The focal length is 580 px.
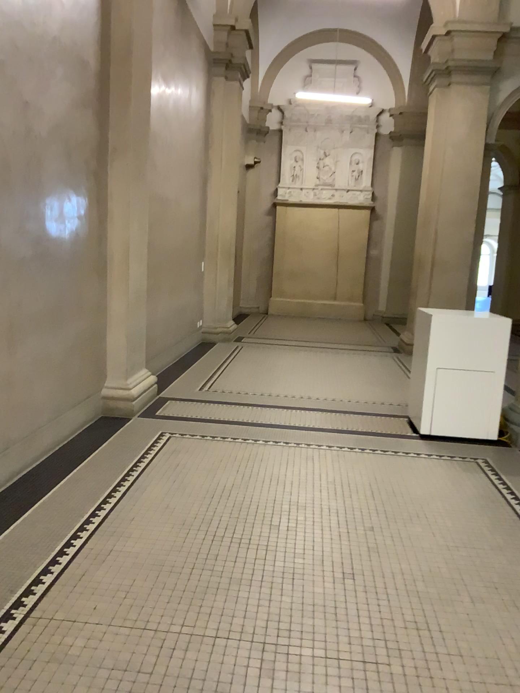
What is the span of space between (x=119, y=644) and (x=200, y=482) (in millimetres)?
1482

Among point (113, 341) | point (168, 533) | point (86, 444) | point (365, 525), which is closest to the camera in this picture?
point (168, 533)

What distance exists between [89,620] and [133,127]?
3.80 metres

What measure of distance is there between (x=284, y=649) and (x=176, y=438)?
2355 millimetres

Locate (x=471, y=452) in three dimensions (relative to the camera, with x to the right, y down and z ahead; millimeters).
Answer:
(1567, 803, 4316)

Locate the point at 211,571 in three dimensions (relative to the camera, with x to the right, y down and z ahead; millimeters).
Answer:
(-217, 988, 2520)

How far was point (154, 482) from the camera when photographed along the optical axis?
3.46 m

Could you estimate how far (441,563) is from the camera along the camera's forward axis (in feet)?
8.84

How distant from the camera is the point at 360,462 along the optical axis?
3.99 meters

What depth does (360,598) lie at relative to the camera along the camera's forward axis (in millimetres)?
2385

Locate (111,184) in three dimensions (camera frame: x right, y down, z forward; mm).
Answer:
(-1193, -1275, 4598)

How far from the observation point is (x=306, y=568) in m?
2.58

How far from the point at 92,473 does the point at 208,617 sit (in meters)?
1.59

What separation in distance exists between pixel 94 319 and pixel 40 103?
169 cm

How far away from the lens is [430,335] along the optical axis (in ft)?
15.0

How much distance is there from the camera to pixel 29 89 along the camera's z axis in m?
3.23

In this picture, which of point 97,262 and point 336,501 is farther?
point 97,262

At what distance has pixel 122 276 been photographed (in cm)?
482

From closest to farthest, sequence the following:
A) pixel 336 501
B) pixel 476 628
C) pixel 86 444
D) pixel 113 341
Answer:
1. pixel 476 628
2. pixel 336 501
3. pixel 86 444
4. pixel 113 341

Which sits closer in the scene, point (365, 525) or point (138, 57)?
point (365, 525)

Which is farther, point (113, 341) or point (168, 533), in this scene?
point (113, 341)

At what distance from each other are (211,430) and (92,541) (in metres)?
1.82

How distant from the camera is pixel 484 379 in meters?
4.57
